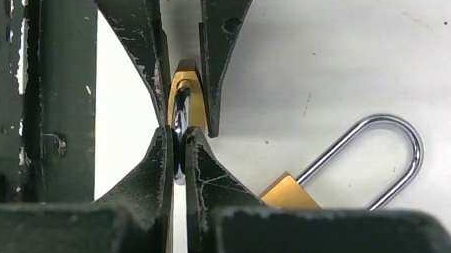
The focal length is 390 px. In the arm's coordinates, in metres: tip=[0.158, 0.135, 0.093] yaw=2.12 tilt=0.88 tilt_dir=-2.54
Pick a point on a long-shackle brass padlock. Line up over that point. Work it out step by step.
Long-shackle brass padlock: pixel (285, 194)
Spot straight below the gripper: (192, 116)
Offset right in the picture ~ 0.054 m
Offset up in the picture ~ -0.044 m
Picture right, in the arm's axes = (cos(yaw), sin(yaw)) = (cos(2.12), sin(2.12)) = (-0.522, 0.853)
Picture up, in the arm's axes = (-sin(yaw), cos(yaw)) = (-0.853, -0.522)
Move = offset right * picture right + offset up * picture up = 0.054 * (-0.522, 0.853) + (-0.044) * (-0.853, -0.522) = (0.009, 0.069) m
Target = tip + move = (0.158, 0.135) + (0.009, 0.069) = (0.167, 0.204) m
Distance to move = sqrt(0.009**2 + 0.069**2) = 0.070 m
Lined up already (within 0.02 m)? 0.070 >= 0.02, so no
